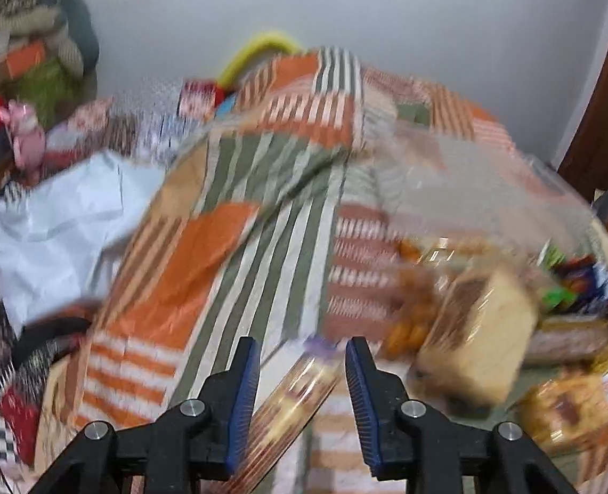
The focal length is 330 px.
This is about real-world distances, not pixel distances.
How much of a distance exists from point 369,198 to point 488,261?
0.522 ft

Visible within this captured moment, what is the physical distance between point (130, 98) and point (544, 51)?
216.3cm

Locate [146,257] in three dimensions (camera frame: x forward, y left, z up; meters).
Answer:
(0.343, 0.179, -0.010)

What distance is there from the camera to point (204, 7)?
3.726 feet

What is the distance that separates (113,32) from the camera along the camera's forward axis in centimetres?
110.6

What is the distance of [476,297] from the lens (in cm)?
17.0

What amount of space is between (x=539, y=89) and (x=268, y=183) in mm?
2149

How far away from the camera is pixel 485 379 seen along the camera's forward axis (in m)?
0.15

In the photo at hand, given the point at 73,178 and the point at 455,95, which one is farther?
the point at 455,95

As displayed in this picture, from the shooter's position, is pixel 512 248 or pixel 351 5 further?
pixel 351 5

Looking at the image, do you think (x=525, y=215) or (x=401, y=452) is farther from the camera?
(x=525, y=215)

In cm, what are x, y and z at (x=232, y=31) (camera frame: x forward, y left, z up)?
(124.4, 32.8, 99.6)

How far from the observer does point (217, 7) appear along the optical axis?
114.7 cm

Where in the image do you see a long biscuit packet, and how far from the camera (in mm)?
(287, 411), 167 mm

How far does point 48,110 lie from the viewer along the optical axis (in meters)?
0.87

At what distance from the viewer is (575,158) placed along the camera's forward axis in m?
1.66

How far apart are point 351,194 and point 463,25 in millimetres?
1623

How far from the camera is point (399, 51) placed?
1.39 m
